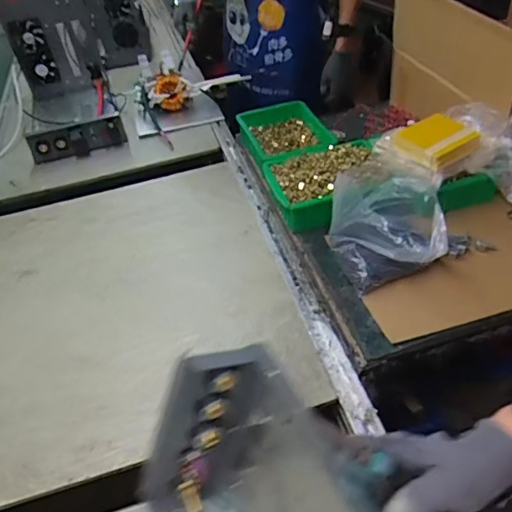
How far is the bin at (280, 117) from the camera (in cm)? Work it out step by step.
Edge pixels: (243, 143), (318, 118)
Physical size: about 19.3 cm
Size in pixels = sqrt((318 - 243)^2 + (143 - 118)^2) = 79 px
Focal length: about 470 px
Distance = focal length * physical size / size in pixels = 470 * 19.3 / 79 = 114.8 cm
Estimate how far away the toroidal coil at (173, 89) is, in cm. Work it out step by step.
Edge pixels: (170, 71), (170, 112)
Physical size: about 11.9 cm
Size in pixels = 112 - 71 = 41 px
Distance = focal length * physical size / size in pixels = 470 * 11.9 / 41 = 136.4 cm
